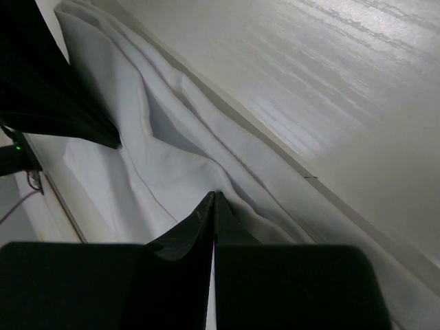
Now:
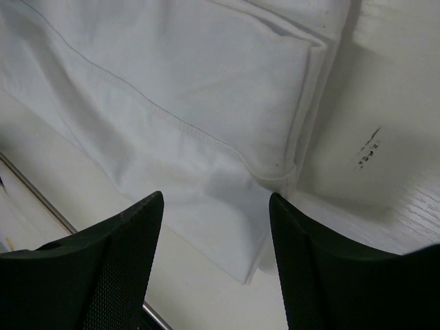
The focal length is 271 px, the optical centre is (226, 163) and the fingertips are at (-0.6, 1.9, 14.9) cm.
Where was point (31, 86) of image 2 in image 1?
[90, 172]
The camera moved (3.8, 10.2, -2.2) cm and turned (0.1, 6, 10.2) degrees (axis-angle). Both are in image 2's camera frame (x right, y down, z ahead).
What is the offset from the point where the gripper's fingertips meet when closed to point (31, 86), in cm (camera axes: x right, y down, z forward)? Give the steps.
Same point in image 1: (90, 172)
Lens distortion: small
Corrected for the turn = (90, 172) rotated by (-0.1, -6, -10.2) degrees = (57, 201)
Shift in y = 201 − 86 = 115 px
Pixels from centre = 201 − 163 = 38 px
Depth = (focal length × move down − pixels from centre × move ahead) ÷ shift = (271 × 10.2 − 38 × (-2.2)) ÷ 115 = (2764.2 − (-83.6)) ÷ 115 = 2847.8 ÷ 115 = 24.8 cm
Right of the camera ≈ -18.2 cm
Down from the camera ≈ -7.1 cm
Offset = (right, down, depth) − fingertips = (-18.2, -7.1, 24.8) − (-0.6, 1.9, 14.9) = (-17.6, -9.0, 9.9) cm
Between the fingers? no
